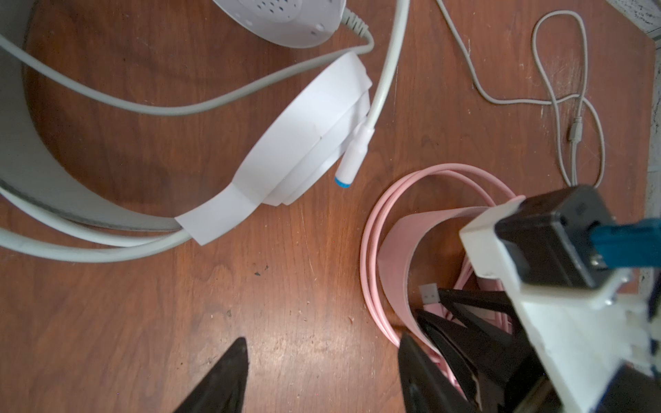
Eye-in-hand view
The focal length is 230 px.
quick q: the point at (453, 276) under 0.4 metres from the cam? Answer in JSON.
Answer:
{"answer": true}
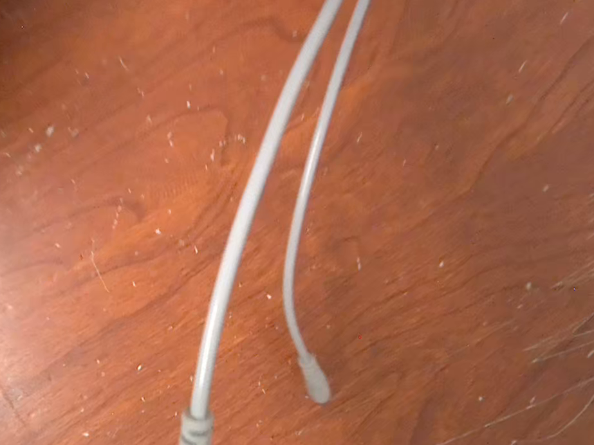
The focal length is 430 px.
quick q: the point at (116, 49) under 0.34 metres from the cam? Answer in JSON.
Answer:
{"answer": true}
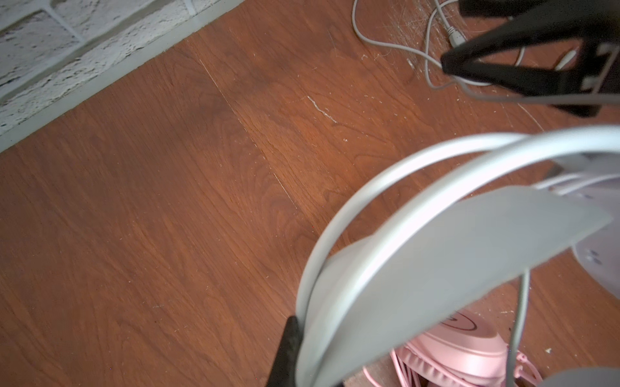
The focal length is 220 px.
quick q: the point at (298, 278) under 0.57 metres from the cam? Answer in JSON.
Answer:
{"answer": true}
